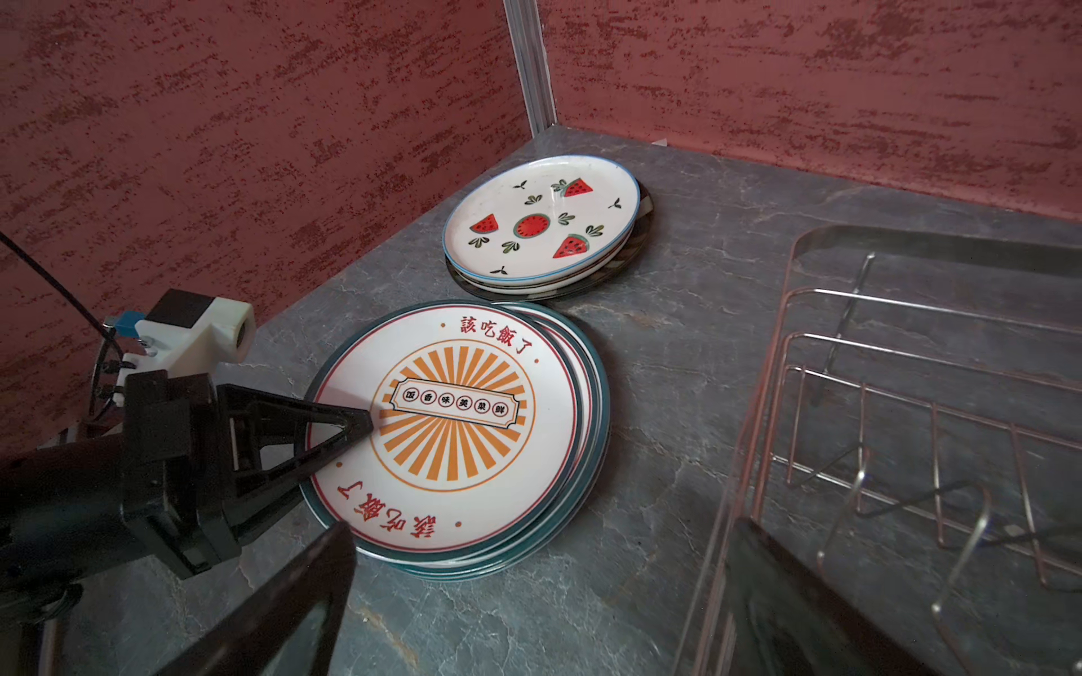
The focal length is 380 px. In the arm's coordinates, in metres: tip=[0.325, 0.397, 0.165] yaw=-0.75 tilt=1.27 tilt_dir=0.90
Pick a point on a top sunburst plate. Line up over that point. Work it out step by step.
Top sunburst plate: pixel (451, 410)
Where the gripper would land: (602, 646)
Gap right in the picture ≈ -0.083 m
Gap up in the picture ≈ 0.122 m
Picture right, in the arm's axes = (cos(yaw), sin(yaw)) = (cos(-0.75), sin(-0.75)) = (0.732, -0.682)
Picture up, in the arm's axes = (-sin(yaw), cos(yaw)) = (0.682, 0.732)
Move = gap right * picture right + gap up * picture up = -0.083 * (0.732, -0.682) + 0.122 * (0.682, 0.732) = (0.022, 0.146) m
New position = tip + move = (0.325, 0.397) + (0.022, 0.146) = (0.347, 0.543) m
Length of the move = sqrt(0.022^2 + 0.146^2) = 0.148 m
Lined up before the move (within 0.02 m)? 0.148 >= 0.02, so no
